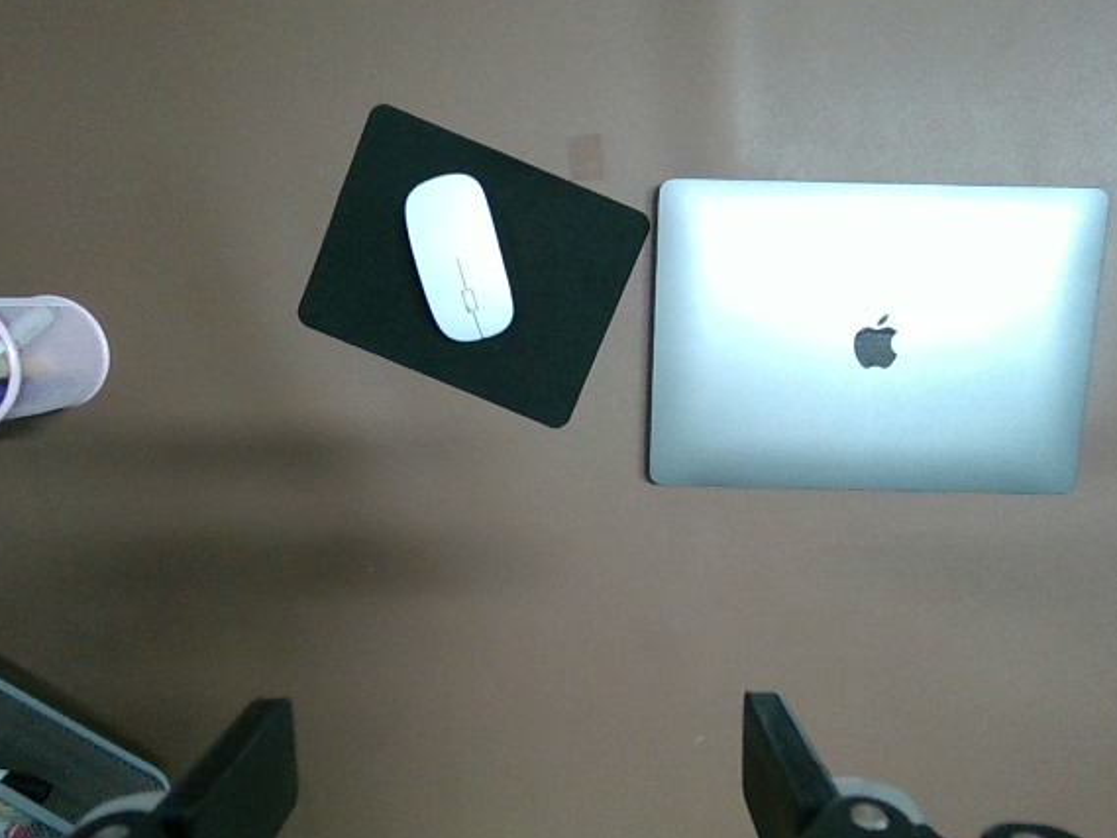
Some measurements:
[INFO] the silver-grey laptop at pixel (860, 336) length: 0.300 m
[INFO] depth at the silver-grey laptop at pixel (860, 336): 0.521 m
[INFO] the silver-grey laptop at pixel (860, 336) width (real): 0.207 m
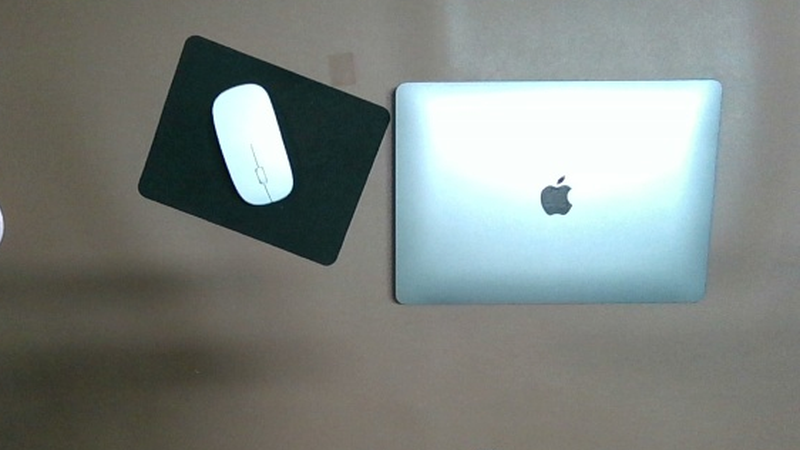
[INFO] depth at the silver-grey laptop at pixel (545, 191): 0.522 m
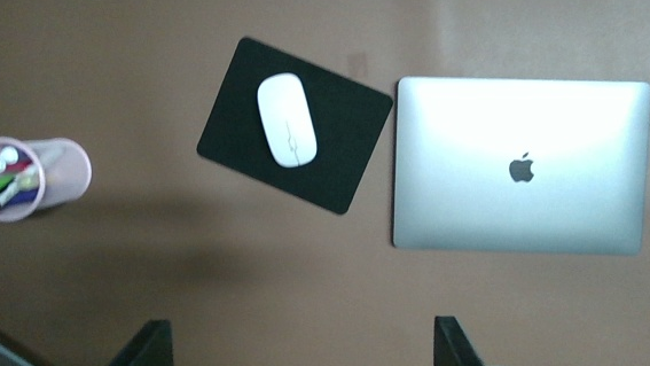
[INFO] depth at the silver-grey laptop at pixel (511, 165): 0.538 m
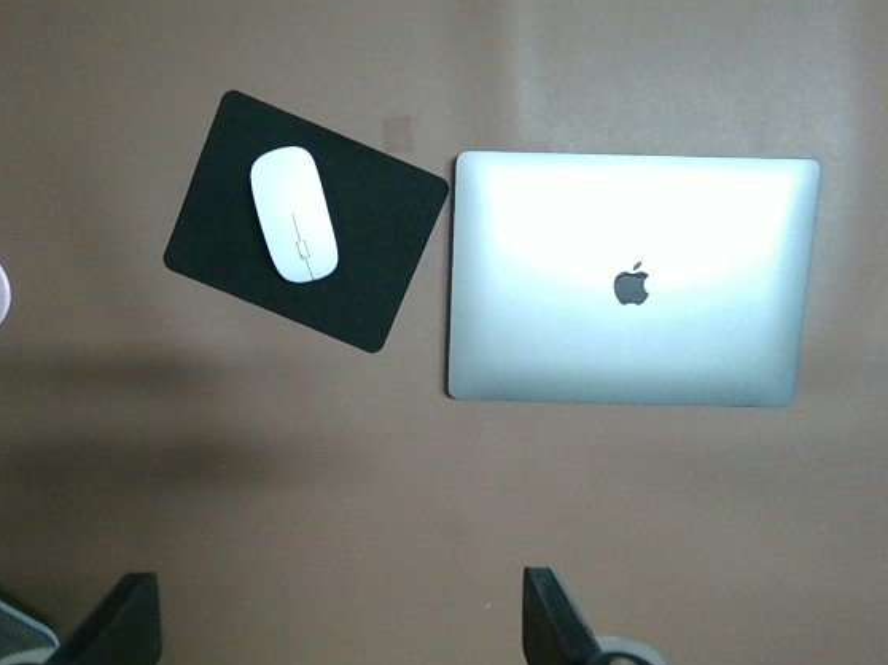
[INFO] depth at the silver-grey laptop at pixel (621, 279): 0.522 m
